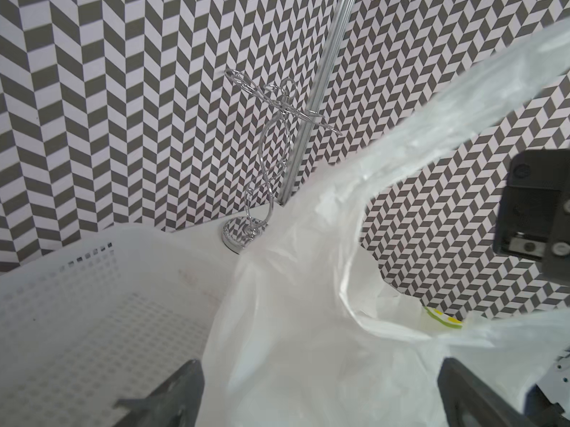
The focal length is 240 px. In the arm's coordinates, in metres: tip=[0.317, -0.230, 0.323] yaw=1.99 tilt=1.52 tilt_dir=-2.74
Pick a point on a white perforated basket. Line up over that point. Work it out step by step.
White perforated basket: at (55, 313)
Spot straight below the gripper: below the picture
Gap right in the picture ~ -0.260 m
Gap up in the picture ~ 0.167 m
Picture right, in the arm's axes = (cos(yaw), sin(yaw)) = (cos(1.99), sin(1.99)) = (-0.407, 0.913)
Picture up, in the arm's axes = (-sin(yaw), cos(yaw)) = (-0.913, -0.407)
Move = gap right * picture right + gap up * picture up = -0.260 * (-0.407, 0.913) + 0.167 * (-0.913, -0.407) = (-0.047, -0.305) m
Target = tip + move = (0.317, -0.230) + (-0.047, -0.305) = (0.270, -0.535) m
Distance to move = sqrt((-0.047)**2 + (-0.305)**2) = 0.309 m
Lined up before moving (within 0.02 m)? 0.309 >= 0.02, so no
